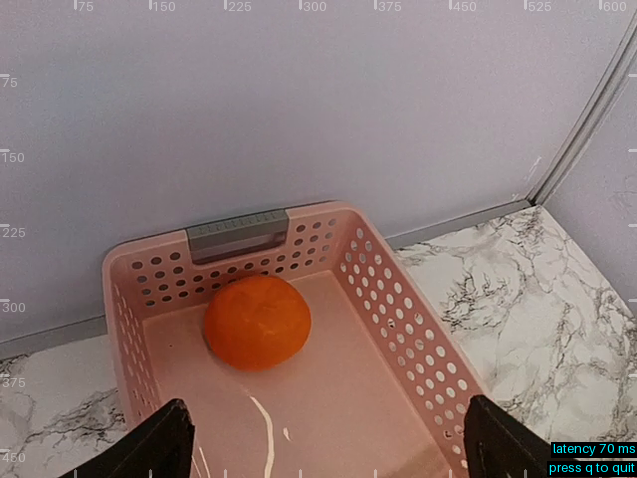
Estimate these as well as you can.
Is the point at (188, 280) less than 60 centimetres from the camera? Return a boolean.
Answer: True
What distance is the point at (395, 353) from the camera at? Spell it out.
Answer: Twenty-seven centimetres
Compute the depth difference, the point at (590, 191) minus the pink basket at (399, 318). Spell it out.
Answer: Twenty-four centimetres
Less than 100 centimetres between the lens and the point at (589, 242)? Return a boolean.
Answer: True
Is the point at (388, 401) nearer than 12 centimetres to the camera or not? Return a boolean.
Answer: False
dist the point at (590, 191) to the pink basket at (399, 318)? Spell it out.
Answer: Fifty-three centimetres
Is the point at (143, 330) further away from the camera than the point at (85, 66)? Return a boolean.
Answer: True
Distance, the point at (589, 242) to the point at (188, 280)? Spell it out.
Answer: Sixty-eight centimetres
